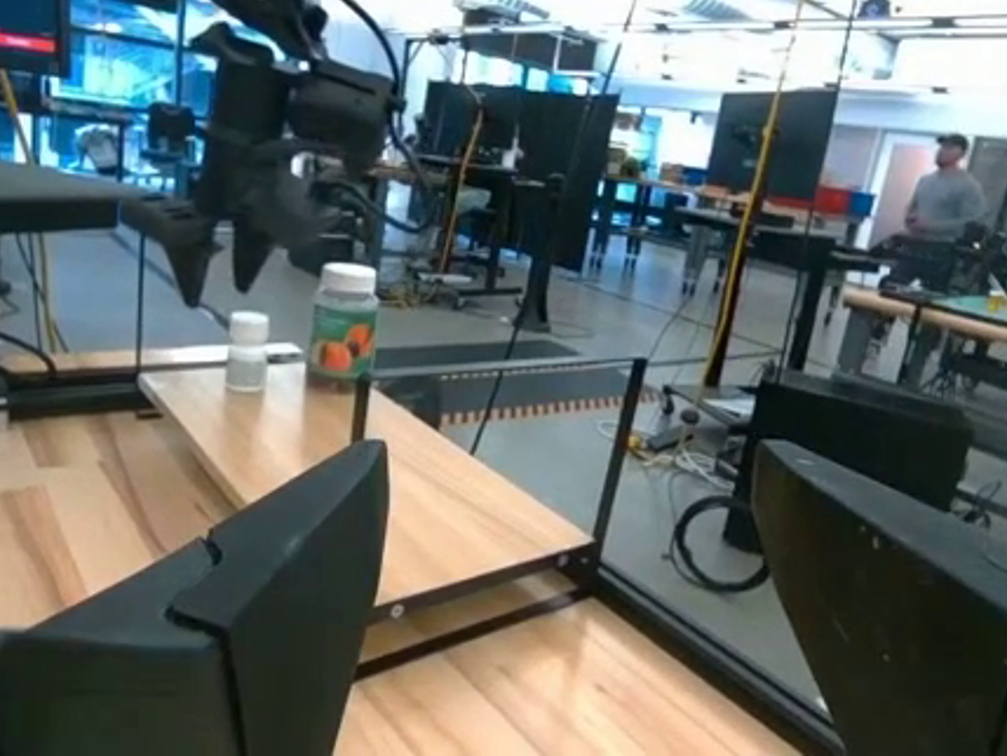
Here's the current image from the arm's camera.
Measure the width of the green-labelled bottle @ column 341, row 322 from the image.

Approximately 6 centimeters.

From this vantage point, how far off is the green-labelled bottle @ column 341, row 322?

Approximately 71 centimeters.

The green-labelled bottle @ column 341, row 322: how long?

Somewhere around 11 centimeters.

